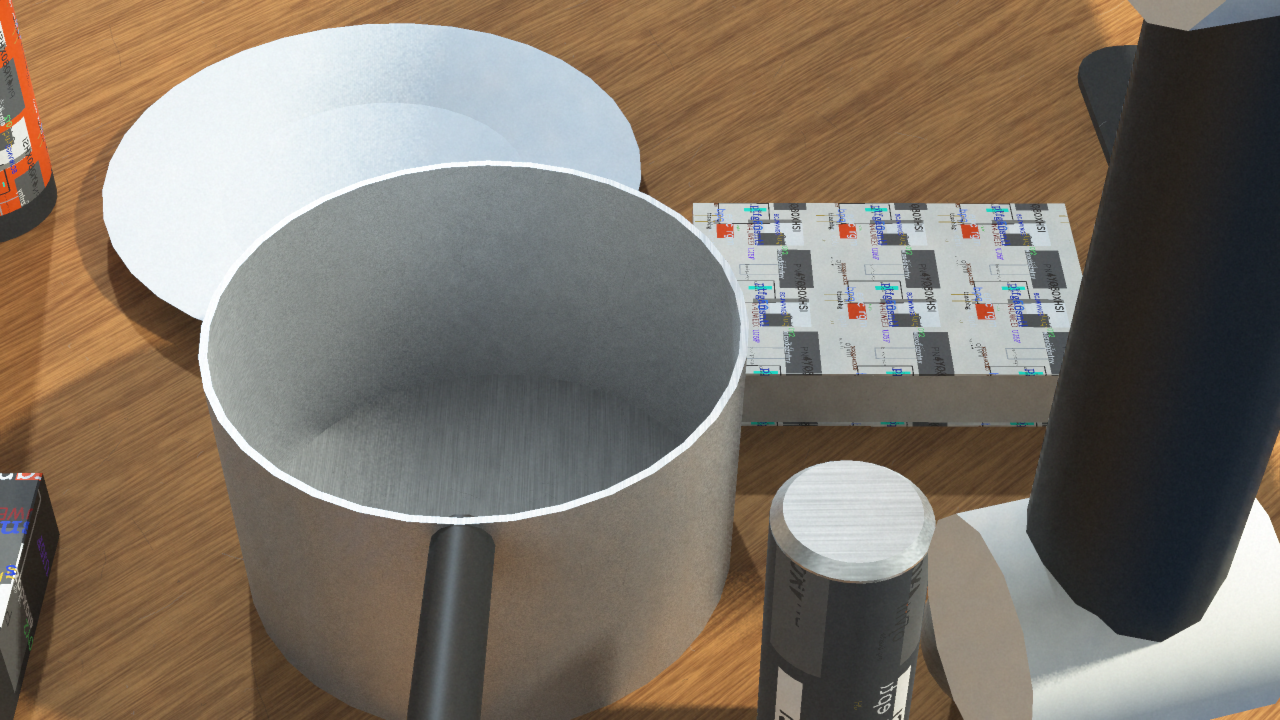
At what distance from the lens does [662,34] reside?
1095 mm

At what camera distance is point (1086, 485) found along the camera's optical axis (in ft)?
1.549

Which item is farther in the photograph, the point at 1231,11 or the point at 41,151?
the point at 41,151

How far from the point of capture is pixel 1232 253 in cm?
40.8

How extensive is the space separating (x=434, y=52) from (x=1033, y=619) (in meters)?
0.639

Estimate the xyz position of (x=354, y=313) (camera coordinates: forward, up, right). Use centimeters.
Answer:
(84.1, 1.9, -11.8)

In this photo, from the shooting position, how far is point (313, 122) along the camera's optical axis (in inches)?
40.48

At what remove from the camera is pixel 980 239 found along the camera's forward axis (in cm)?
91.7

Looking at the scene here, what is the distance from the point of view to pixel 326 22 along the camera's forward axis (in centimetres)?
110.4

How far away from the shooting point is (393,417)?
869 mm

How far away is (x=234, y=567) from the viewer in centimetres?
81.1

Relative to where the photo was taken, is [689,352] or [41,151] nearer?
[689,352]

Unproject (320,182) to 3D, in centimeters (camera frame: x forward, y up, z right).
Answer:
(99.1, 8.6, -15.5)

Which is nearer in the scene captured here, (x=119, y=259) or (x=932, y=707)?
(x=932, y=707)

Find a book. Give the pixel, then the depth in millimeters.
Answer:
(900, 310), 881 millimeters

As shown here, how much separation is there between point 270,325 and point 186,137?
0.779 feet

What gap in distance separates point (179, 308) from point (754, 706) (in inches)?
12.70

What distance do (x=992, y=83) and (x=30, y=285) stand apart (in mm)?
492
